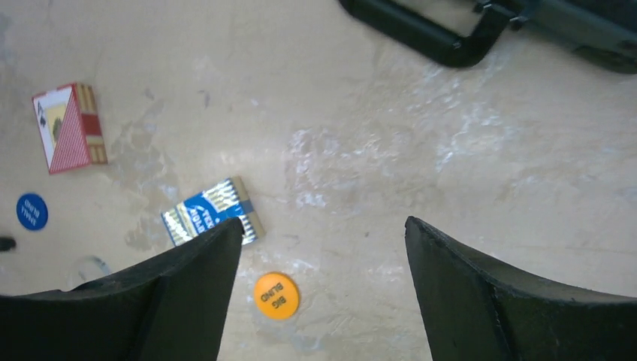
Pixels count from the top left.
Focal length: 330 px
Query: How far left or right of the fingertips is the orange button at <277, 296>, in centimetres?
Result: Roughly 4.5 centimetres to the left.
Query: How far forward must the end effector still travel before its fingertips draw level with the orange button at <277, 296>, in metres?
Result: Still 0.061 metres.
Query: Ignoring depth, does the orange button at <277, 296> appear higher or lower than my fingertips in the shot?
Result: In the shot, the orange button at <277, 296> appears lower than the fingertips.
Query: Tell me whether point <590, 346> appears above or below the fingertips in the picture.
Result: Point <590, 346> appears below the fingertips in the picture.
